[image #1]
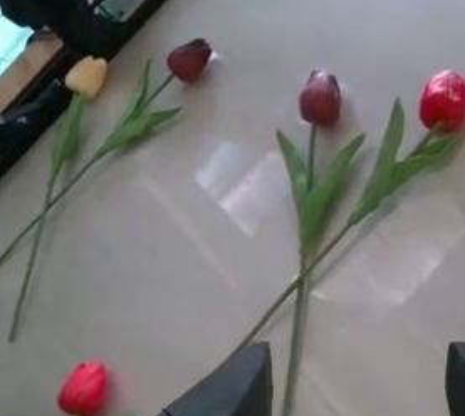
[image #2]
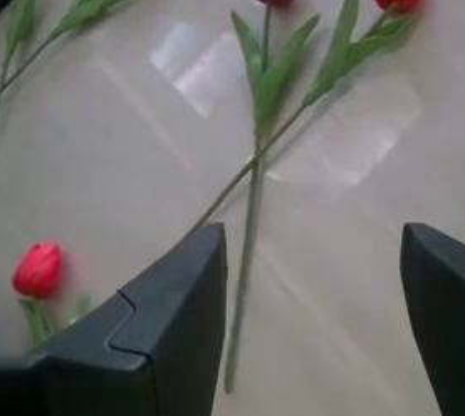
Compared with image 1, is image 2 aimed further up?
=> no
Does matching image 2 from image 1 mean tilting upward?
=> no
